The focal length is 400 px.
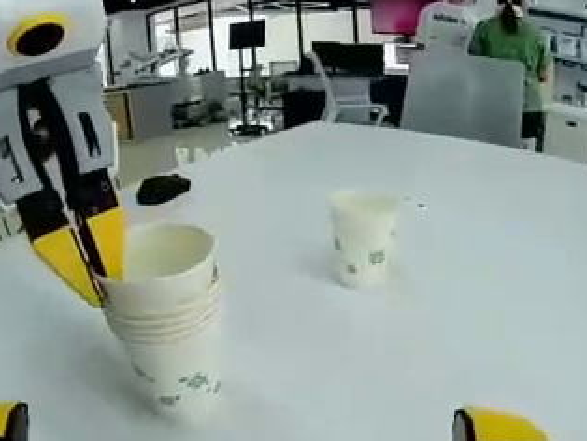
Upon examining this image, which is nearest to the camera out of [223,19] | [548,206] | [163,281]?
[163,281]

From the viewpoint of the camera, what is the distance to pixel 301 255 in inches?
17.99

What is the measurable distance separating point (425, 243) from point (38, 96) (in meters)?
0.438

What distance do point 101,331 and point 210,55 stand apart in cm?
585.2

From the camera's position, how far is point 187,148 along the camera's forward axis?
4412mm

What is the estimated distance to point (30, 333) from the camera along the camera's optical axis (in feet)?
1.014

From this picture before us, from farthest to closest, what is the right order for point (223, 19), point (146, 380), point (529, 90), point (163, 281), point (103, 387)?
point (223, 19), point (529, 90), point (103, 387), point (146, 380), point (163, 281)

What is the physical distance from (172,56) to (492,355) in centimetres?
570.1

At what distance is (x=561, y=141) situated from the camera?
2.216 metres

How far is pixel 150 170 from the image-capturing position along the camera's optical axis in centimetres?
366.1

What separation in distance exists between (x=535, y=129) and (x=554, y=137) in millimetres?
170

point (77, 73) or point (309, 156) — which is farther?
point (309, 156)

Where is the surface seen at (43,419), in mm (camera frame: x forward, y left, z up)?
(219, 177, -148)

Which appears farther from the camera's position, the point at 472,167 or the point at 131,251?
the point at 472,167

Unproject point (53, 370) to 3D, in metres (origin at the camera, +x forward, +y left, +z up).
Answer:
(0.267, 0.195, -0.127)

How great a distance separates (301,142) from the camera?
3.307 feet

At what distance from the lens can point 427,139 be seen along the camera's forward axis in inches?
41.73

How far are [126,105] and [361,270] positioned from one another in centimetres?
499.4

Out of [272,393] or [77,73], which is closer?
[77,73]

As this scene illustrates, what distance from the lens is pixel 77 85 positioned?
18.3 cm

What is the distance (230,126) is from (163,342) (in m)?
5.226

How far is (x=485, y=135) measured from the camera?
1.192 metres

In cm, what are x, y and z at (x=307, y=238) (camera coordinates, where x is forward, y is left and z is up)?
(49.7, -1.8, -2.2)
